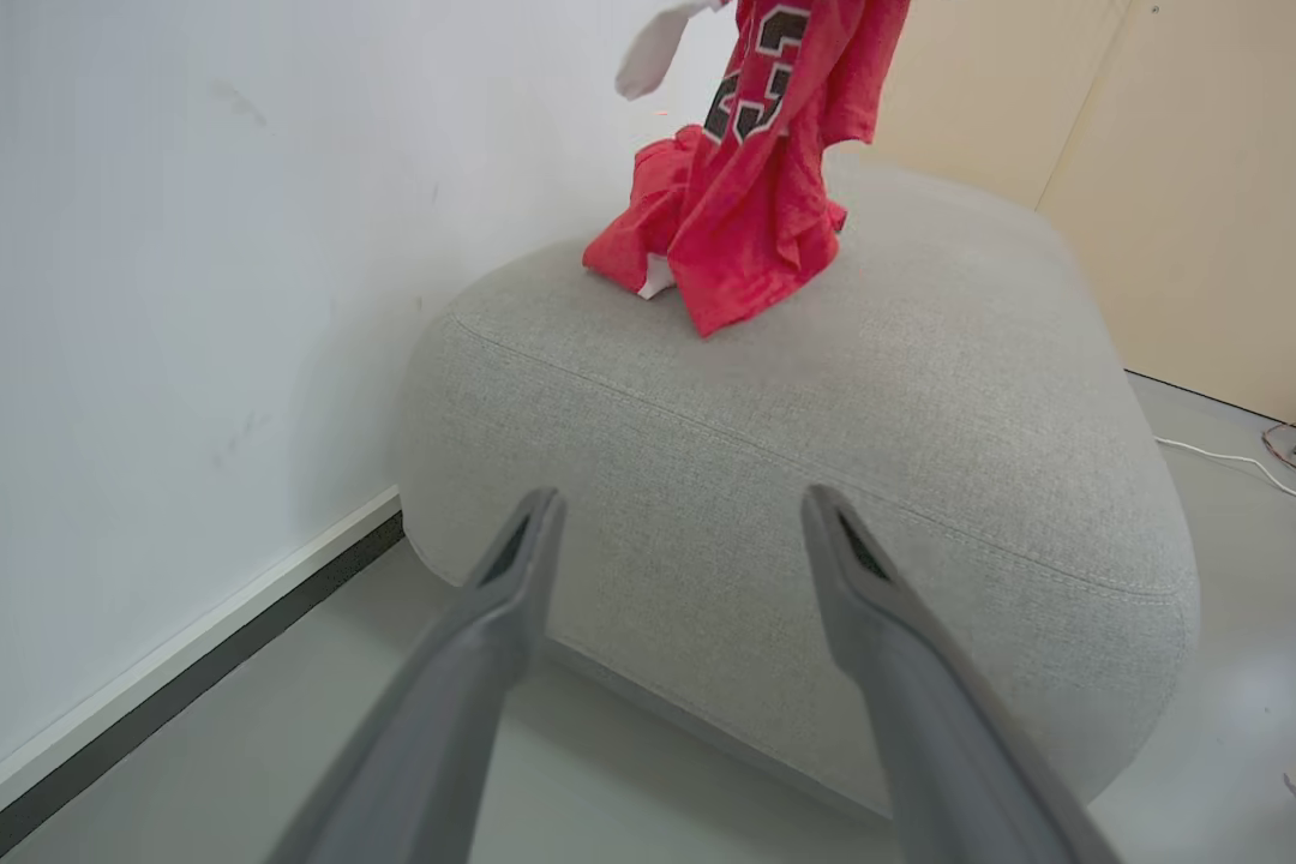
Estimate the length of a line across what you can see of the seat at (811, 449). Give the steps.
Real size ≈ 50.6 cm
Edges: (472, 286), (1195, 634)
Apparent size = sqrt((1195 - 472)^2 + (634 - 286)^2) = 802 px
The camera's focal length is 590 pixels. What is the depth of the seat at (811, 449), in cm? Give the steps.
Distance = focal length * real size / apparent size = 590 * 50.6 / 802 = 37.2 cm
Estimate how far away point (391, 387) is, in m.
0.566
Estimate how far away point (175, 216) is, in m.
0.346
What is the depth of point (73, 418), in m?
0.335
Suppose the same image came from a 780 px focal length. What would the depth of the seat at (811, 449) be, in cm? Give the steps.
Distance = focal length * real size / apparent size = 780 * 50.6 / 802 = 49.2 cm
